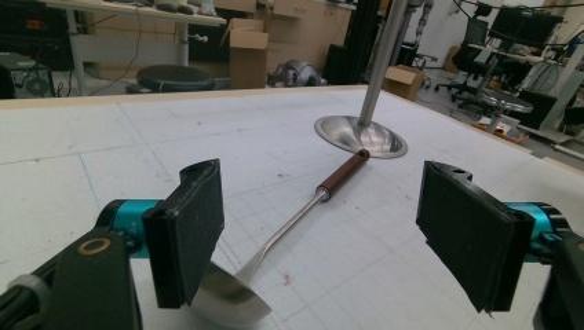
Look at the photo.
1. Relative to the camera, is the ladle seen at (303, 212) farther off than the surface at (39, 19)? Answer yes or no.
No.
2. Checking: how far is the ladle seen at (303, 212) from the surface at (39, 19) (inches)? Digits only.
93.0
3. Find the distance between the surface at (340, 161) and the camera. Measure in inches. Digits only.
15.2
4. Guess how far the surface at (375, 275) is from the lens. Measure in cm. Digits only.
22.8
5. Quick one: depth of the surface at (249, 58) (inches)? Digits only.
90.6
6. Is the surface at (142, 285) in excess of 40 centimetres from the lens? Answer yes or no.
No.
